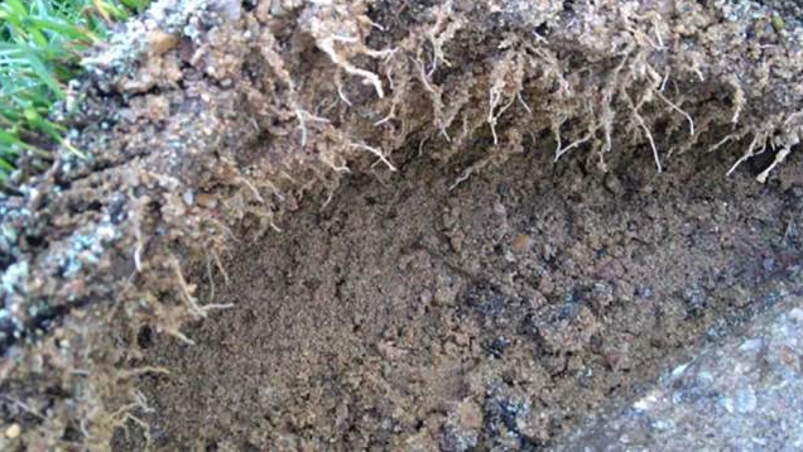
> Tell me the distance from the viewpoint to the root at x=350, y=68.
40.8 centimetres.
